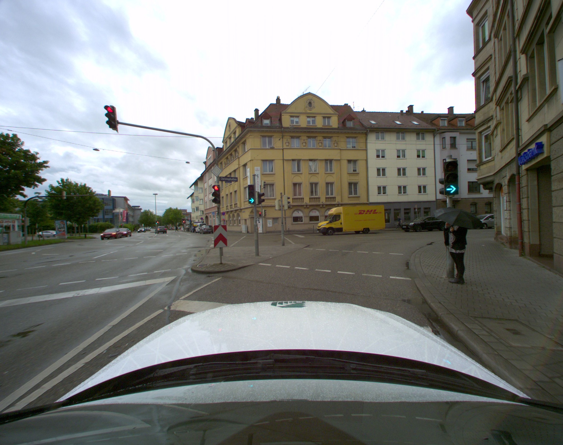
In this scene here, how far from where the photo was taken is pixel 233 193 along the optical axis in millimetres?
33642

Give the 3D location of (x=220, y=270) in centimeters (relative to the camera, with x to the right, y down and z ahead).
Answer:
(-200, 149, 647)

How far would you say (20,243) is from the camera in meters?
22.4

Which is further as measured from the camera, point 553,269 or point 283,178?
point 283,178

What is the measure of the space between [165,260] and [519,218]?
1374 centimetres

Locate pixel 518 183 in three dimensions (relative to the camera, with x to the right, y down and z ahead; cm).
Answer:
(847, -133, 765)

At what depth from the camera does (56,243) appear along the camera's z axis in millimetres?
25999

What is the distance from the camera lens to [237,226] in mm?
33643

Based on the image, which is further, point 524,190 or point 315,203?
point 315,203

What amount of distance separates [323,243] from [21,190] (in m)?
28.1

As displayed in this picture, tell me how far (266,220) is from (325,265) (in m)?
21.6

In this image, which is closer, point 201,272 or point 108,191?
point 201,272

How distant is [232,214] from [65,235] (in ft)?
86.1

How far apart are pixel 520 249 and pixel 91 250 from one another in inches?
877

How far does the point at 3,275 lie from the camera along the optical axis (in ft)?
23.0

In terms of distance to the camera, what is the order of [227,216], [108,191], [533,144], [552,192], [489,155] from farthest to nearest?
[227,216] > [108,191] > [489,155] > [533,144] > [552,192]

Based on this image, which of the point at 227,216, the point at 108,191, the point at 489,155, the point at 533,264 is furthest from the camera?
the point at 227,216

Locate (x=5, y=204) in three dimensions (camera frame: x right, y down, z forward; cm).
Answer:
(-2579, -149, 1938)

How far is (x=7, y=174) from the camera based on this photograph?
60.1 ft

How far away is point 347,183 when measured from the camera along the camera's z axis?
2959cm

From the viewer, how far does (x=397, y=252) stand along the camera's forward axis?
31.7 ft

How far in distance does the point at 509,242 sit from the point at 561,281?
634cm

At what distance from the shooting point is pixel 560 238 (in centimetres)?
500
